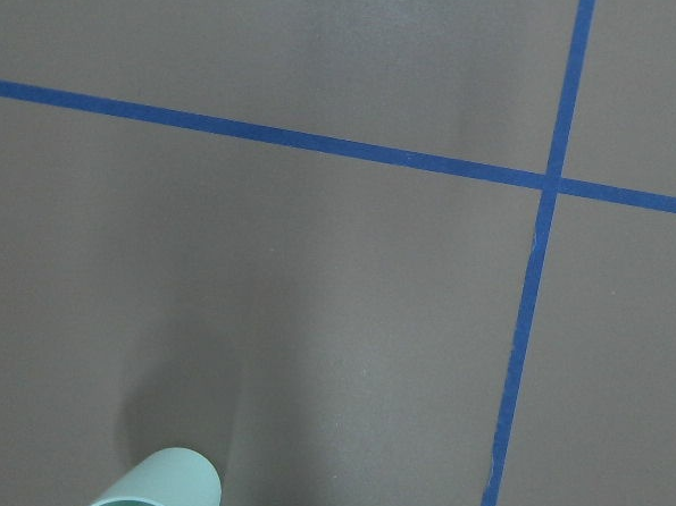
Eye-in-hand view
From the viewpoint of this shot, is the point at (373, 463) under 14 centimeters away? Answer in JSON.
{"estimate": false}
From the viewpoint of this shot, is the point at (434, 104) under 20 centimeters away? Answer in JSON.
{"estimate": false}
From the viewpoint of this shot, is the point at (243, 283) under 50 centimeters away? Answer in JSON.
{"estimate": true}
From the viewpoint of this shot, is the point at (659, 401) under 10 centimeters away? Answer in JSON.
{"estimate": false}
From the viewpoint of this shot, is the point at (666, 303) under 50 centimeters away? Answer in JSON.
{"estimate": true}
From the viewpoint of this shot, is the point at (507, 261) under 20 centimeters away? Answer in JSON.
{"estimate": false}
